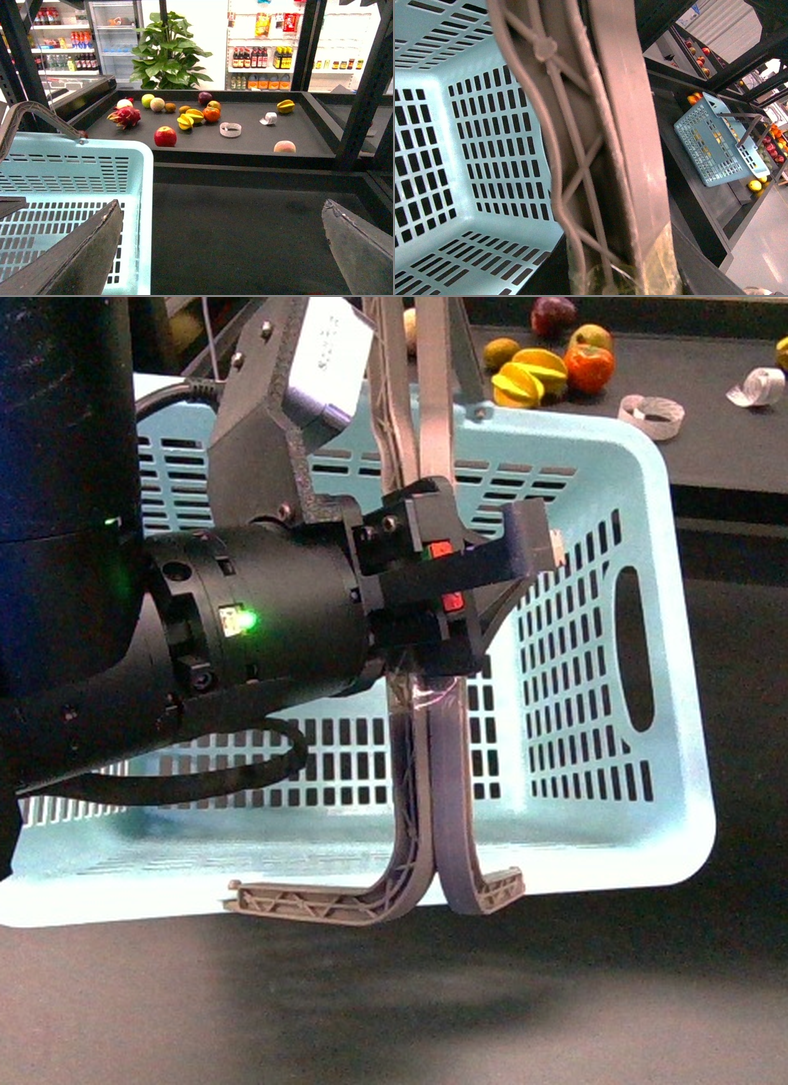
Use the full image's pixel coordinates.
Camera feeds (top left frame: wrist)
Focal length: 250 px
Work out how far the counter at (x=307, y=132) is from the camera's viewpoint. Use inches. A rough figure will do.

44 inches

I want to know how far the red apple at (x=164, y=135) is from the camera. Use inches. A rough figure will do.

39 inches

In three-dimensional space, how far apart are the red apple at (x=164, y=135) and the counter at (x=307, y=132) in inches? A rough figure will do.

26 inches

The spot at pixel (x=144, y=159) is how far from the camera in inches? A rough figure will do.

16 inches

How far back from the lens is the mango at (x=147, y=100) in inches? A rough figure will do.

54 inches

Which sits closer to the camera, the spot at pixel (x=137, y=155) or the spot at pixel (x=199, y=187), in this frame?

the spot at pixel (x=137, y=155)

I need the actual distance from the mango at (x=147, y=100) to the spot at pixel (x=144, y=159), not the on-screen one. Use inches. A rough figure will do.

40 inches

